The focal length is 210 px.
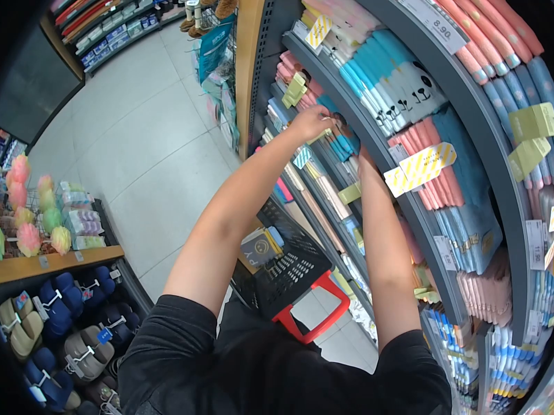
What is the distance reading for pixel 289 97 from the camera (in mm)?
553

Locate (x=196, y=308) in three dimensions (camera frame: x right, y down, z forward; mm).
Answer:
(-88, 105, 195)

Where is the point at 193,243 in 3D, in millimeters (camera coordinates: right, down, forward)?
(-108, 45, 256)

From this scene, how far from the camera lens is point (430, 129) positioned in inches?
10.36

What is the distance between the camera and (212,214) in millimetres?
281

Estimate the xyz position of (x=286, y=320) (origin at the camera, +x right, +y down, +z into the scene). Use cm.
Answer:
(2.7, 42.8, 72.3)

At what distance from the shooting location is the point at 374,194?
0.407 metres

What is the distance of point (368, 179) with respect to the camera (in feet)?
1.390

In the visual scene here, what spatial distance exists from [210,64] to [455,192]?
0.690 metres

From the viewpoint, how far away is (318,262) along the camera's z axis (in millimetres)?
964

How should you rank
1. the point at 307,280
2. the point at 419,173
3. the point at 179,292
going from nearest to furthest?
the point at 179,292, the point at 419,173, the point at 307,280

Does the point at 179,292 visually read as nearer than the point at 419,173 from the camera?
Yes

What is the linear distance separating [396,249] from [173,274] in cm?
36.1

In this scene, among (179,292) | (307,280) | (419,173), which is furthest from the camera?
(307,280)

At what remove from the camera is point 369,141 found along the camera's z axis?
0.378 m

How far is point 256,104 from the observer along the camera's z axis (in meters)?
0.756

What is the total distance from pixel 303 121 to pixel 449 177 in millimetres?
301

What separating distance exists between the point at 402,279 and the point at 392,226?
10.4 cm

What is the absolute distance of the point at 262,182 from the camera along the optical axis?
34.5 cm

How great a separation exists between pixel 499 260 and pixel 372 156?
0.403 metres

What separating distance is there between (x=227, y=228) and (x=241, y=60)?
485 millimetres
